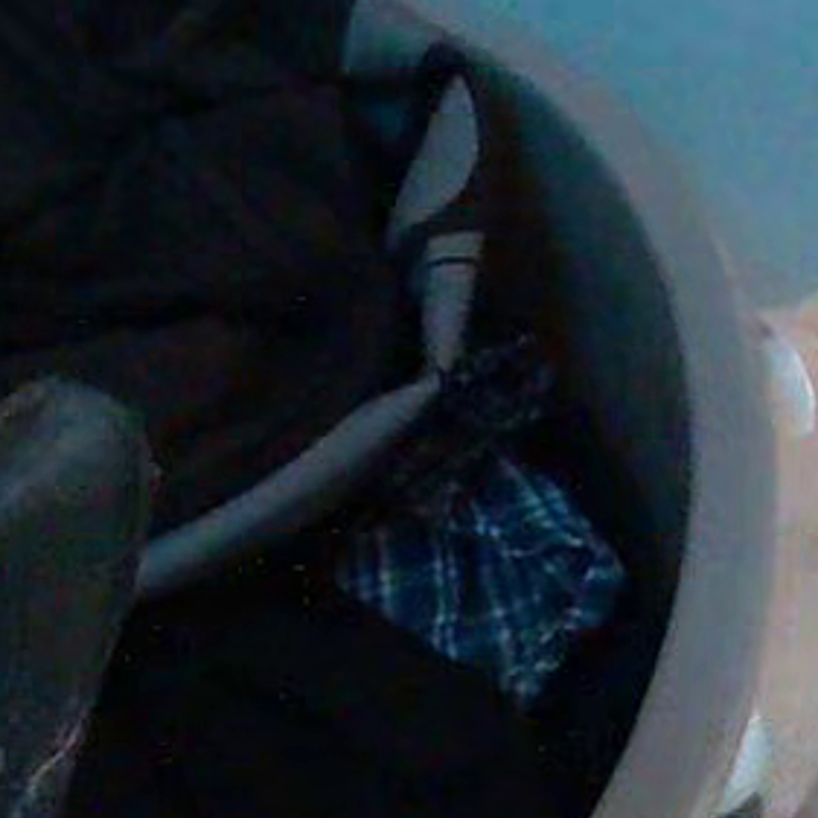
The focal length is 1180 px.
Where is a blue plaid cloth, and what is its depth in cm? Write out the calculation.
Location: (496, 569)
Edges: (401, 504), (590, 630)
Size in pixels = √((590 - 401)² + (630 - 504)²) = 227 px
True size ≈ 5.1 cm
Distance = focal length × true size / size in pixels = 1180 × 5.1 / 227 = 26.5 cm
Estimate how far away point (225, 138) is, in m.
0.272
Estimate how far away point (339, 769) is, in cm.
22.2
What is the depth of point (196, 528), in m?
0.214
